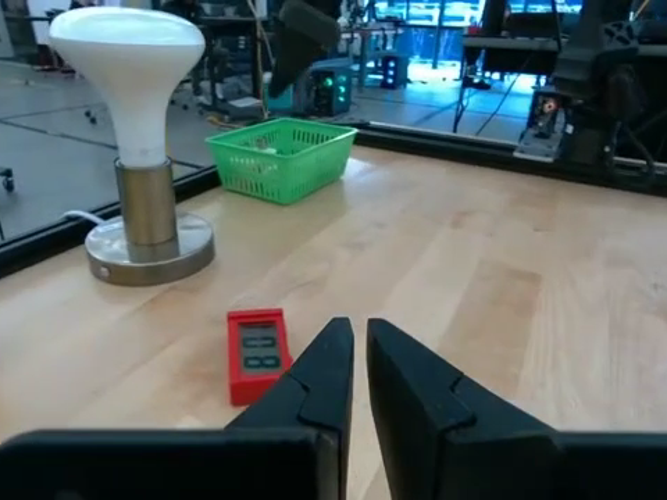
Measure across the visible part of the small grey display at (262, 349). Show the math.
Actual span ≈ 2.1 cm
Edge pixels: (239, 349), (278, 349)
Span in the image = 278 − 239 = 39 px
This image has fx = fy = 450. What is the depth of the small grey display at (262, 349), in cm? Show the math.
Depth = focal length × actual span / span in the image = 450 × 2.1 / 39 = 24.2 cm
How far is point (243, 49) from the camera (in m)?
4.167
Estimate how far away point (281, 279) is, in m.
0.337
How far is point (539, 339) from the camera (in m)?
0.282
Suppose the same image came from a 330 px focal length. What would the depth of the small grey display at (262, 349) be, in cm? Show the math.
Depth = focal length × actual span / span in the image = 330 × 2.1 / 39 = 17.8 cm
